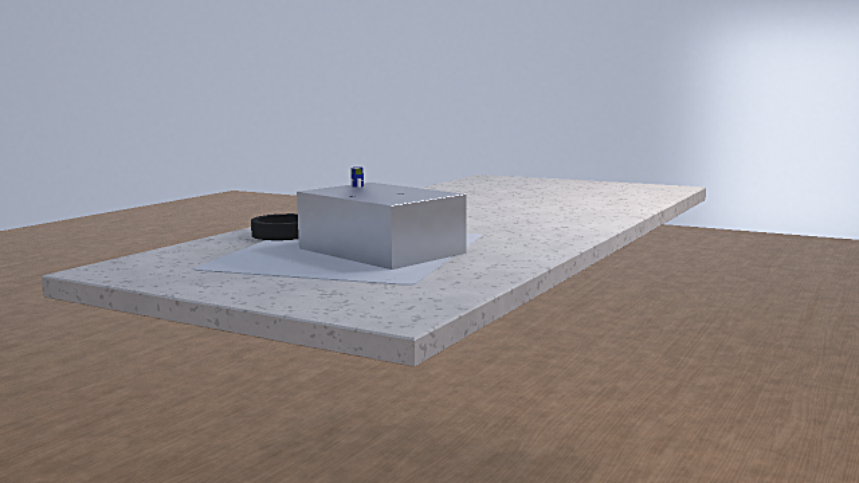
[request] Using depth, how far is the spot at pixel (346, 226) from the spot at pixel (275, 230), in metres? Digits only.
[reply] 0.182
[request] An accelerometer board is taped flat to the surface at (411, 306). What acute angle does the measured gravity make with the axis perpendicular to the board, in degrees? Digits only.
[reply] 0
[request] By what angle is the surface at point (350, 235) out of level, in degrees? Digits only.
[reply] 90
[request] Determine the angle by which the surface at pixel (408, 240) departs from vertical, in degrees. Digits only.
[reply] 0
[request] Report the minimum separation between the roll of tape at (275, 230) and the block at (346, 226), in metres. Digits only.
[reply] 0.056
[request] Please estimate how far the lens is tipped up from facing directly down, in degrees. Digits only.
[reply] 79
